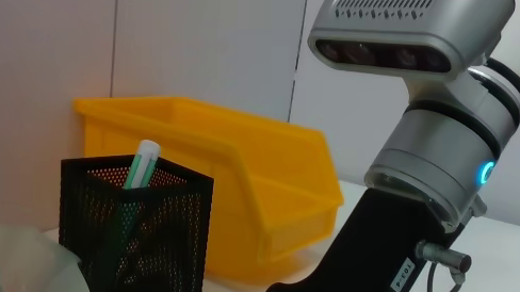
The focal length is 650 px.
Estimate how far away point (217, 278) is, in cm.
55.2
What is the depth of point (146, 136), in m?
0.552
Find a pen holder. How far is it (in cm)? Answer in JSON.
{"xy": [136, 249], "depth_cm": 40.7}
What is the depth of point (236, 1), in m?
0.783
